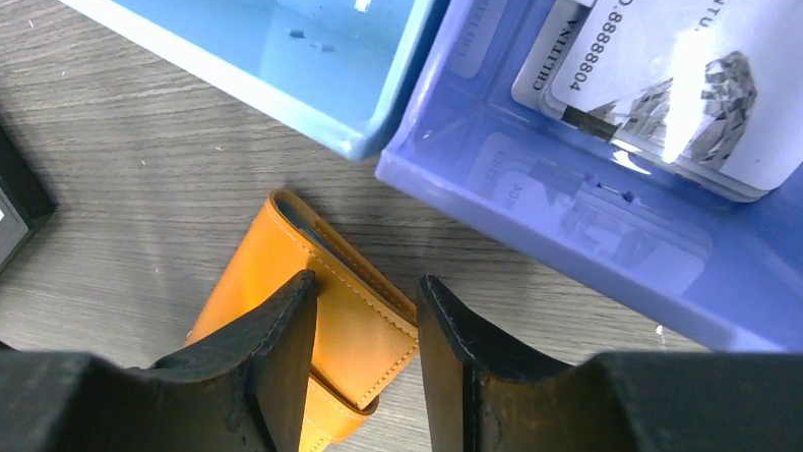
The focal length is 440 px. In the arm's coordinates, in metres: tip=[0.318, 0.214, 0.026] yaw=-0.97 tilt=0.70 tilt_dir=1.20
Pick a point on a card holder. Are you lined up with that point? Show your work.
Card holder: at (364, 350)
Where the gripper would land if lowered straight down: (365, 282)
Offset right in the image ≈ 0.003 m
Offset up in the image ≈ -0.023 m
Image right, in the arm's axes = (cos(yaw), sin(yaw)) = (cos(-0.97), sin(-0.97)) = (0.565, -0.825)
Image up, in the arm's axes = (-sin(yaw), cos(yaw)) = (0.825, 0.565)
Move = offset right · image right + offset up · image up = 0.003 · (0.565, -0.825) + (-0.023) · (0.825, 0.565) = (-0.017, -0.015) m
New position = tip + move = (0.318, 0.214) + (-0.017, -0.015) = (0.301, 0.199) m
Distance to move = √((-0.017)² + (-0.015)²) = 0.023 m
Lined up (within 0.02 m)? 0.023 ≥ 0.02, so no
